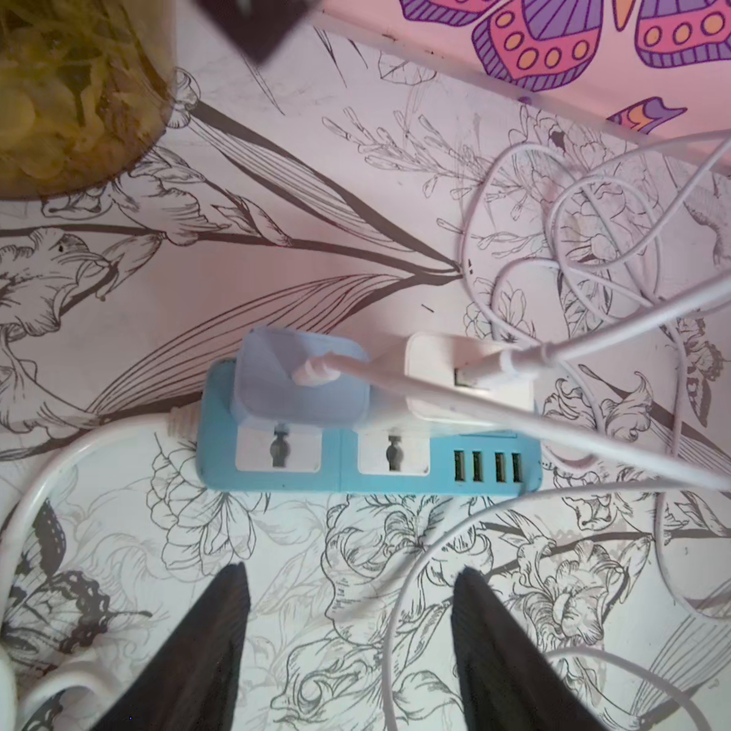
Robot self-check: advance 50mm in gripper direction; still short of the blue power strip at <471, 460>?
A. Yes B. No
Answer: A. Yes
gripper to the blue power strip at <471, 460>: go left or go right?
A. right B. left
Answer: A. right
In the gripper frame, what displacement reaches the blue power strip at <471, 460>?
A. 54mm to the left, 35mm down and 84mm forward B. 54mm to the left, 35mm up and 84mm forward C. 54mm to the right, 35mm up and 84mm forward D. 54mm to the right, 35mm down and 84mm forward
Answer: D. 54mm to the right, 35mm down and 84mm forward
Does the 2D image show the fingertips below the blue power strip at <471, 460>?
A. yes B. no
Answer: A. yes
